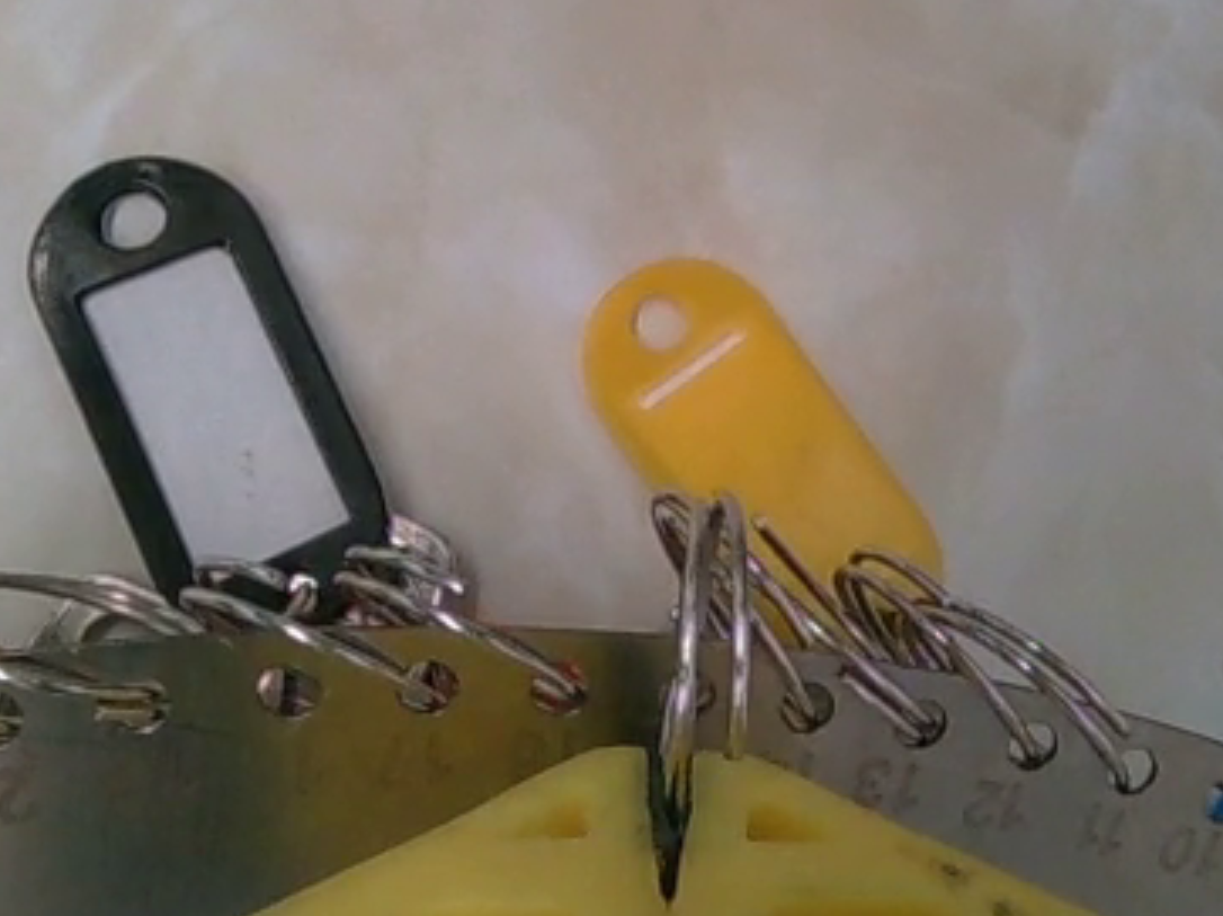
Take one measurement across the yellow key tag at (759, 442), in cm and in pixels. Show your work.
Actual size ≈ 1.8 cm
Edges: (691, 494), (829, 391)
Apparent size = √((829 - 691)² + (494 - 391)²) = 172 px
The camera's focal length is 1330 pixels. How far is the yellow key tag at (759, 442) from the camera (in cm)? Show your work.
Distance = focal length · actual size / apparent size = 1330 · 1.8 / 172 = 13.9 cm
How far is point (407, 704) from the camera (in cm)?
10.1
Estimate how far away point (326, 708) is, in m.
0.10
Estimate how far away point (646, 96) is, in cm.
14.5
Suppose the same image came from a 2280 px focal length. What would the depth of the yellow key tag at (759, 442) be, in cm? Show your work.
Distance = focal length · actual size / apparent size = 2280 · 1.8 / 172 = 23.9 cm
